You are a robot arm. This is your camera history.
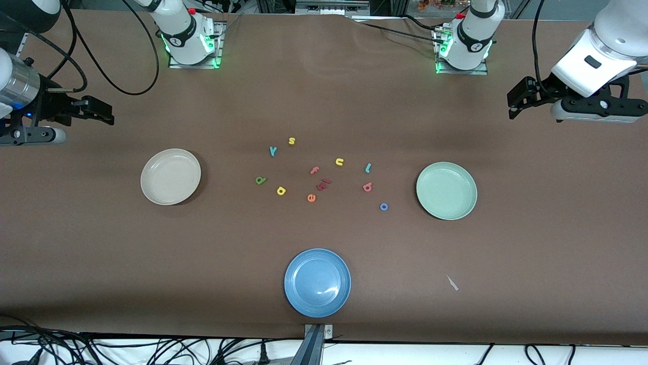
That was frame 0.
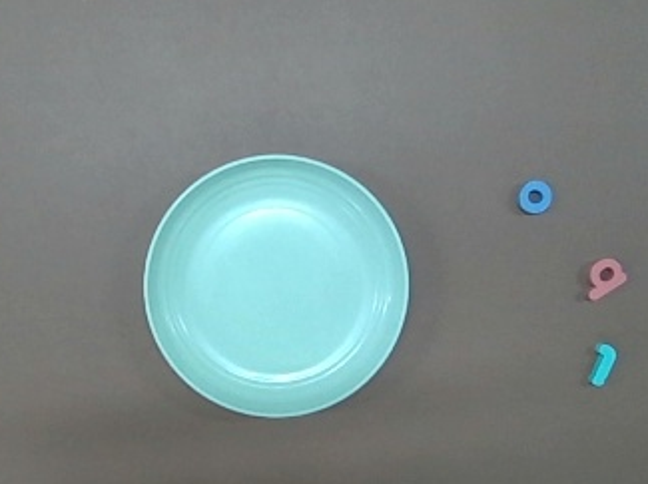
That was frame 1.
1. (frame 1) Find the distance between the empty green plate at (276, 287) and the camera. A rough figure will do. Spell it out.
fifty-nine centimetres
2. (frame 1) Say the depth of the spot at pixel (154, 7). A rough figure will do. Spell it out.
fifty-eight centimetres
